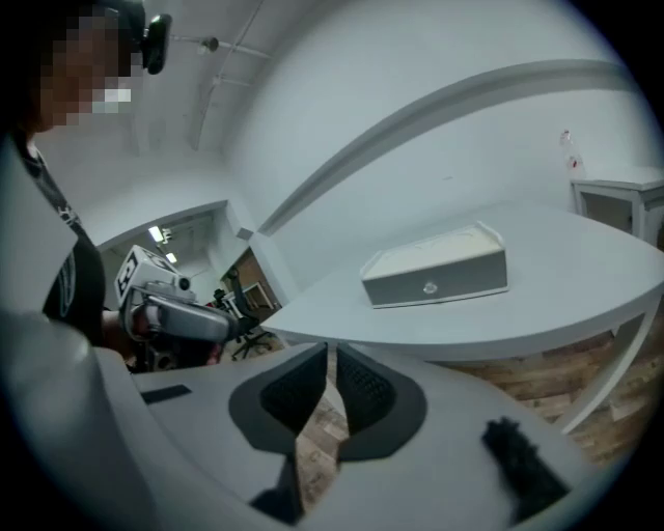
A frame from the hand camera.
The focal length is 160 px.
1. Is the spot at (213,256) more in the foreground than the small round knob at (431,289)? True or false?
false
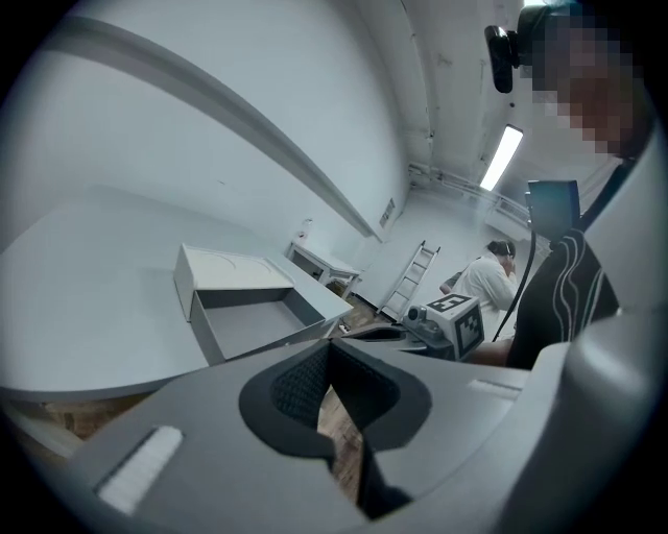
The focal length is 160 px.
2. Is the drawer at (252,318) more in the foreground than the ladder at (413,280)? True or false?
true
